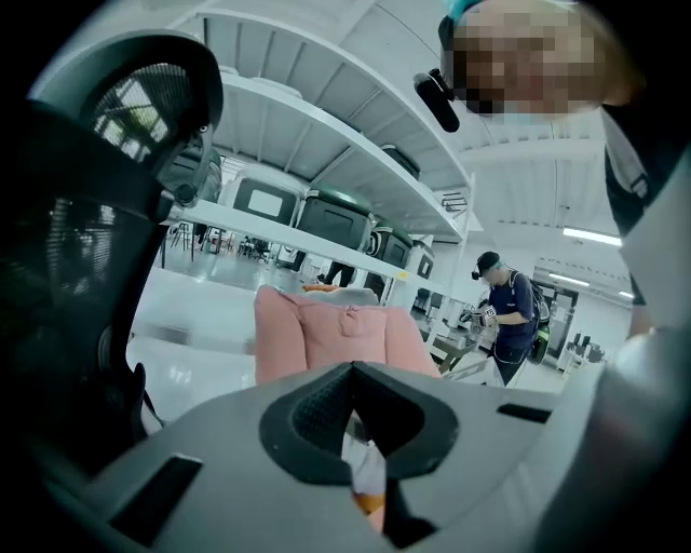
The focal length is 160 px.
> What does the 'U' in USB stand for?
Universal
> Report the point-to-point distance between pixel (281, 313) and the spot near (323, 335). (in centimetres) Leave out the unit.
13.2
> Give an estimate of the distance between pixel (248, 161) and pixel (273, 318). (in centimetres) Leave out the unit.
97.6
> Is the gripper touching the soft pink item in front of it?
It's hard to tell from this angle, but the pink item appears to be just beyond the gripper.
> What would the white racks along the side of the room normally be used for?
Storing things
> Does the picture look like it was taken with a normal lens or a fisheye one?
A fisheye lens
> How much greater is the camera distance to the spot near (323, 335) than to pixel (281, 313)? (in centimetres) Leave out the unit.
7.3
